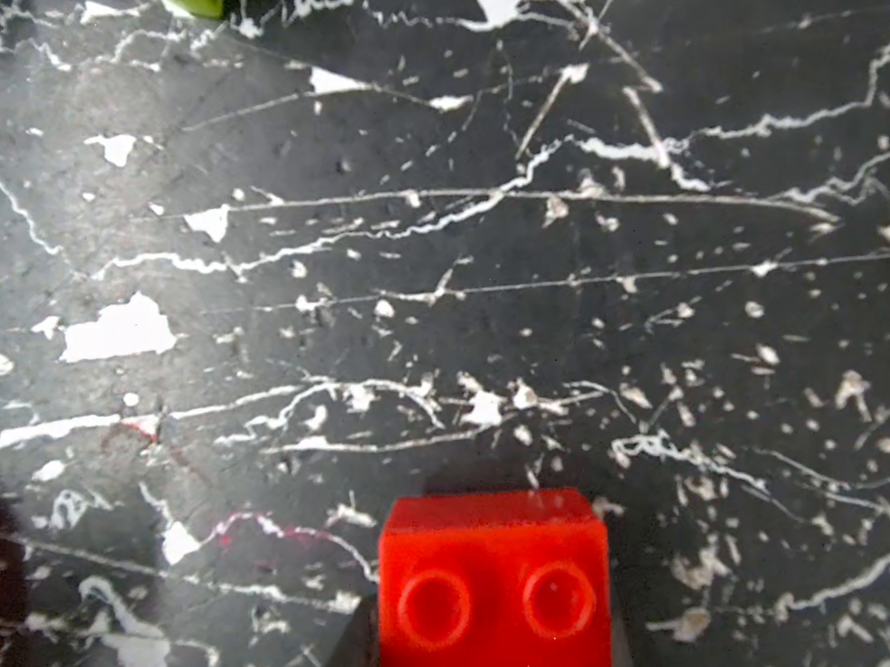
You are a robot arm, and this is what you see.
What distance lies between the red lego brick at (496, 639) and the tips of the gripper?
About 0.014 m
